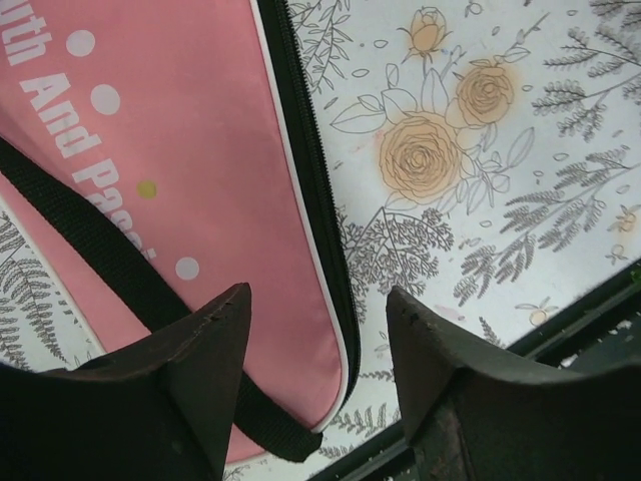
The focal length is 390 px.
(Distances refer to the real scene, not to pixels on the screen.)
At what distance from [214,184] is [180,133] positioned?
2.5cm

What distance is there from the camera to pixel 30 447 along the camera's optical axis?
4.3 centimetres

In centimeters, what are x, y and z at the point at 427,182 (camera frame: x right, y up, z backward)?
(5.0, 2.9, -18.6)

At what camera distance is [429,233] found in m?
0.190

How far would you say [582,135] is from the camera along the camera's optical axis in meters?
0.186

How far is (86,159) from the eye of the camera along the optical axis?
6.45 inches

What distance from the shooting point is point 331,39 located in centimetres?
17.4

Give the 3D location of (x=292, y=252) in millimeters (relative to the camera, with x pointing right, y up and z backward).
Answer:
(-13, -3, -173)

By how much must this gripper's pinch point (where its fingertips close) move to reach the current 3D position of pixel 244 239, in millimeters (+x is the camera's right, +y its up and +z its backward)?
(-32, 21, -24)

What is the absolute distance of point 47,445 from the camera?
45 mm

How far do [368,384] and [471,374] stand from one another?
0.463 feet

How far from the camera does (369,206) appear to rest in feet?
0.613

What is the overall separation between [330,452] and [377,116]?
0.174 metres

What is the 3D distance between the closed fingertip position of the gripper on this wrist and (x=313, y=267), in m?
0.026

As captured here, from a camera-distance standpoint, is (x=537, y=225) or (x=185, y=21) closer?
(x=185, y=21)

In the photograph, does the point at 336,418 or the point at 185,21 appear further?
the point at 336,418

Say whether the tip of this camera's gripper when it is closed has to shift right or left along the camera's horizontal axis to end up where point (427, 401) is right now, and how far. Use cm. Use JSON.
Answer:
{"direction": "right", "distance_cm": 2.7}

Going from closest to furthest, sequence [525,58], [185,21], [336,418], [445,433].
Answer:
[445,433]
[185,21]
[525,58]
[336,418]

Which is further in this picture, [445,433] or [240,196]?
[240,196]

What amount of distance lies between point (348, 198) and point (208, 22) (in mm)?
95

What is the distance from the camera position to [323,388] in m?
0.180

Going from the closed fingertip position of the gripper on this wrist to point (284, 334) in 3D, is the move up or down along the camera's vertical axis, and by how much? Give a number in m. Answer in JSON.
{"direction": "down", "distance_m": 0.022}

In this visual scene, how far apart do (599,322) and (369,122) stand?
159 millimetres

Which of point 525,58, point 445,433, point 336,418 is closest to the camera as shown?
point 445,433

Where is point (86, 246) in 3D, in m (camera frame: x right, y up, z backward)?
(-0.098, -0.001, -0.161)

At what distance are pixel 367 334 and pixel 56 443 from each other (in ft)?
0.531

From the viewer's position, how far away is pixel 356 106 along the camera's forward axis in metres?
0.179
